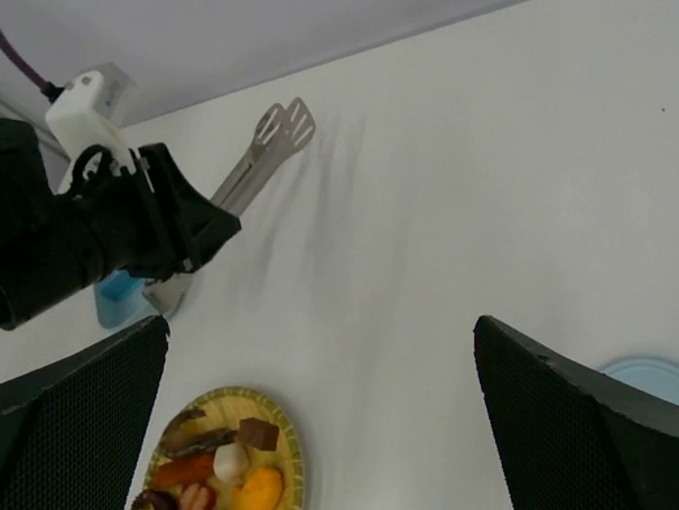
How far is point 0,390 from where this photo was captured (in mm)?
89

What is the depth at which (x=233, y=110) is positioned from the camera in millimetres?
718

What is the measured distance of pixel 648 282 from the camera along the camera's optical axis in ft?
1.189

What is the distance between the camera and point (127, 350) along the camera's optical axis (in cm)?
12.0

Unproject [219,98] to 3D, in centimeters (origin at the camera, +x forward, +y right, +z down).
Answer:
(75.1, -17.8, -23.2)

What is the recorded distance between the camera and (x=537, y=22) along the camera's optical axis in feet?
1.700

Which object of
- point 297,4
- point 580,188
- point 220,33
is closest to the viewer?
point 580,188

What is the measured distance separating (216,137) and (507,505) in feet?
1.862

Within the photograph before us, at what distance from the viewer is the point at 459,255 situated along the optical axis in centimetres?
44.5

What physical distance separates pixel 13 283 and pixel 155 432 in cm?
28.9

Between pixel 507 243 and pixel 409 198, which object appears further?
pixel 409 198

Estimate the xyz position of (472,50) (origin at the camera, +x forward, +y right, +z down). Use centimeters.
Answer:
(54.5, 14.2, -21.9)

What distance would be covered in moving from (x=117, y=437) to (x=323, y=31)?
62.1cm

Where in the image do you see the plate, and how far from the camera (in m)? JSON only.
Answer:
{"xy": [284, 438], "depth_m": 0.428}

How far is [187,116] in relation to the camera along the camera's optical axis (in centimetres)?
77.3

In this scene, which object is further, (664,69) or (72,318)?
(72,318)

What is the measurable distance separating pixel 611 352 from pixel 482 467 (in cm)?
12.0

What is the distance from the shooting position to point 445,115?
0.523 m
